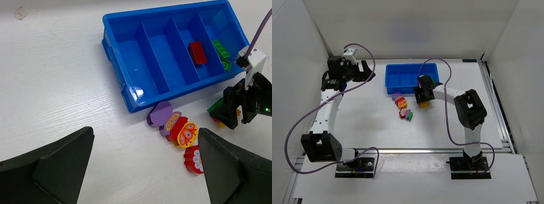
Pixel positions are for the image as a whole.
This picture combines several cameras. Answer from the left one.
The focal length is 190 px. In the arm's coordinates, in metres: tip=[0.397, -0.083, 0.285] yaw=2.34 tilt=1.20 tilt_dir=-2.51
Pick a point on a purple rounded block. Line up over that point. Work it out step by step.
Purple rounded block: at (160, 113)
Where the gripper would land: (106, 153)
Gap right in the image ~ 0.105 m
Gap up in the image ~ 0.087 m
Image right, in the arm's axes = (cos(yaw), sin(yaw)) = (cos(2.34), sin(2.34)) = (-0.696, 0.718)
Image up, in the arm's axes = (-sin(yaw), cos(yaw)) = (-0.718, -0.696)
Move = gap right * image right + gap up * image up = 0.105 * (-0.696, 0.718) + 0.087 * (-0.718, -0.696) = (-0.136, 0.015) m
Goal = tip + move = (0.397, -0.083) + (-0.136, 0.015) = (0.261, -0.068) m
Distance to move = sqrt((-0.136)**2 + 0.015**2) = 0.137 m
Lined up to begin with (within 0.02 m)? 0.137 >= 0.02, so no
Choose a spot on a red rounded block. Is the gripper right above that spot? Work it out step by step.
Red rounded block: at (193, 160)
Where the gripper would land: (106, 153)
Gap right in the image ~ 0.185 m
Gap up in the image ~ -0.010 m
Image right, in the arm's axes = (cos(yaw), sin(yaw)) = (cos(2.34), sin(2.34)) = (-0.696, 0.718)
Image up, in the arm's axes = (-sin(yaw), cos(yaw)) = (-0.718, -0.696)
Move = gap right * image right + gap up * image up = 0.185 * (-0.696, 0.718) + (-0.010) * (-0.718, -0.696) = (-0.122, 0.140) m
Goal = tip + move = (0.397, -0.083) + (-0.122, 0.140) = (0.275, 0.057) m
Distance to move = sqrt((-0.122)**2 + 0.140**2) = 0.186 m
Lined up (within 0.02 m)? 0.186 >= 0.02, so no
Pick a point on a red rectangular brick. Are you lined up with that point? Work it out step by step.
Red rectangular brick: at (197, 53)
Where the gripper would land: (106, 153)
Gap right in the image ~ 0.214 m
Gap up in the image ~ 0.267 m
Image right, in the arm's axes = (cos(yaw), sin(yaw)) = (cos(2.34), sin(2.34)) = (-0.696, 0.718)
Image up, in the arm's axes = (-sin(yaw), cos(yaw)) = (-0.718, -0.696)
Move = gap right * image right + gap up * image up = 0.214 * (-0.696, 0.718) + 0.267 * (-0.718, -0.696) = (-0.341, -0.032) m
Goal = tip + move = (0.397, -0.083) + (-0.341, -0.032) = (0.056, -0.115) m
Distance to move = sqrt((-0.341)**2 + (-0.032)**2) = 0.342 m
Lined up (within 0.02 m)? 0.342 >= 0.02, so no
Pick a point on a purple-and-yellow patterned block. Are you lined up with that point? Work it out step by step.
Purple-and-yellow patterned block: at (172, 123)
Where the gripper would land: (106, 153)
Gap right in the image ~ 0.135 m
Gap up in the image ~ 0.067 m
Image right, in the arm's axes = (cos(yaw), sin(yaw)) = (cos(2.34), sin(2.34)) = (-0.696, 0.718)
Image up, in the arm's axes = (-sin(yaw), cos(yaw)) = (-0.718, -0.696)
Move = gap right * image right + gap up * image up = 0.135 * (-0.696, 0.718) + 0.067 * (-0.718, -0.696) = (-0.142, 0.050) m
Goal = tip + move = (0.397, -0.083) + (-0.142, 0.050) = (0.255, -0.033) m
Distance to move = sqrt((-0.142)**2 + 0.050**2) = 0.151 m
Lined up (within 0.02 m)? 0.151 >= 0.02, so no
